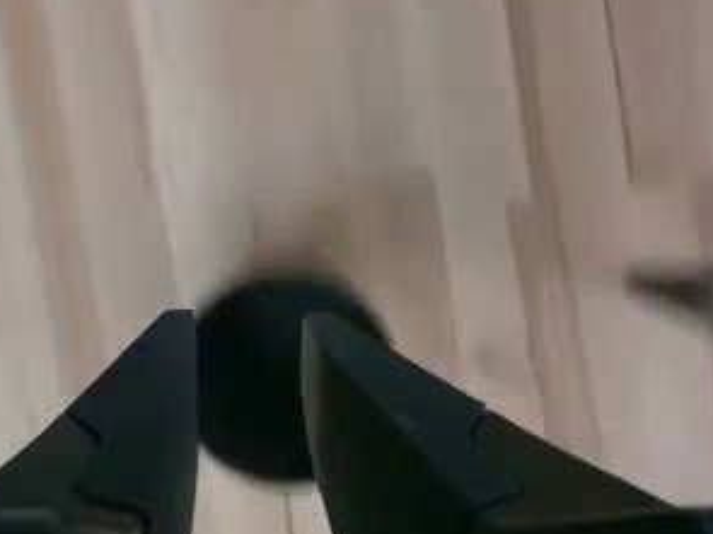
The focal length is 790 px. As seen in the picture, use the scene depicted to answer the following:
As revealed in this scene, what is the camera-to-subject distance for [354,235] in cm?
39.9

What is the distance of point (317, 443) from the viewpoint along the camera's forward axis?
0.099 metres

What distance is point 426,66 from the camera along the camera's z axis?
1.279 feet

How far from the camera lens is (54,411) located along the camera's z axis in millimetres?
405

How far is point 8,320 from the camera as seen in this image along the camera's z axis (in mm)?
398

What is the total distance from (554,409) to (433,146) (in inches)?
5.51

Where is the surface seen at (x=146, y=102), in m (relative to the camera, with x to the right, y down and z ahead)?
(-0.107, -0.084, 0.387)

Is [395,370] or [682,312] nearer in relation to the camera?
[395,370]

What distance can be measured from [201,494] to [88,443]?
0.367 metres

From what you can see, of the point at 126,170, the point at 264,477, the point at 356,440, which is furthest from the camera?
the point at 126,170

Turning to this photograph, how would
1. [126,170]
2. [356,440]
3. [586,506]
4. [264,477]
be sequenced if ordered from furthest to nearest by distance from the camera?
[126,170], [264,477], [356,440], [586,506]

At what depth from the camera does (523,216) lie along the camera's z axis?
1.312 ft

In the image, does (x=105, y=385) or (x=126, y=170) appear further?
(x=126, y=170)

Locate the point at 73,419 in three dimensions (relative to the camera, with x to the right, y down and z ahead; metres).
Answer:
(-0.026, 0.014, 0.070)

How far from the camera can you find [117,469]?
0.062m

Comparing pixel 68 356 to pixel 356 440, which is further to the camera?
pixel 68 356

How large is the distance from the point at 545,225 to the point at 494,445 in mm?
337

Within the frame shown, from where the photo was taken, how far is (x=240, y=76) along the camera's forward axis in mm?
387

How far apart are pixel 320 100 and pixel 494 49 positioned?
8.5 centimetres

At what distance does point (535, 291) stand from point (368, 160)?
10.1 centimetres

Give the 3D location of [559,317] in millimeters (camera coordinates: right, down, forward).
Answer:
(94, 23, 406)

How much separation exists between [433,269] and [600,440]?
11.3cm

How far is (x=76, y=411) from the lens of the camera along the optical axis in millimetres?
72
